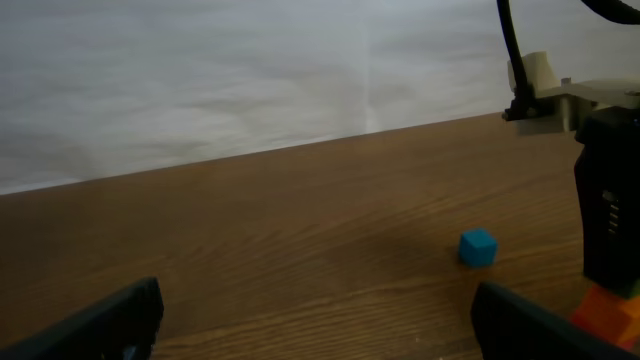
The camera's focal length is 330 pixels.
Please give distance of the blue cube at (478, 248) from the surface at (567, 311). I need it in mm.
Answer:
84mm
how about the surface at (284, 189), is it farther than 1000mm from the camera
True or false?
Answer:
false
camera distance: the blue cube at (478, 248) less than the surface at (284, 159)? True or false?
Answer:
true
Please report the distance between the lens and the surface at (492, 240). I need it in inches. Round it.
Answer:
13in
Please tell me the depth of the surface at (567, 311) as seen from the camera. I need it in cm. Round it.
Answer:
28cm
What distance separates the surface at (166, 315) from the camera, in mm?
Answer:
312mm
